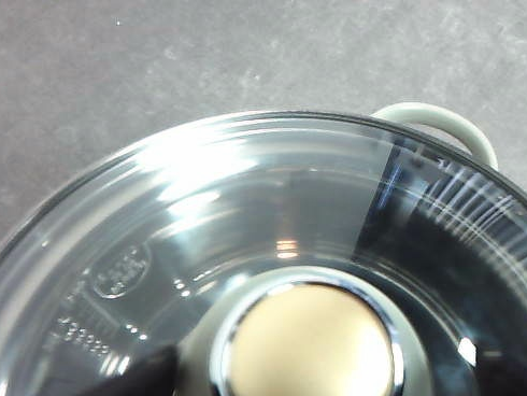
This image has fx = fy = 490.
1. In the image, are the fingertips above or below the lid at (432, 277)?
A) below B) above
A
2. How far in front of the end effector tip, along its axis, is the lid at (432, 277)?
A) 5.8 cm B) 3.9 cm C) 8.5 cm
C
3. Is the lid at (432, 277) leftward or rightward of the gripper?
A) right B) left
A
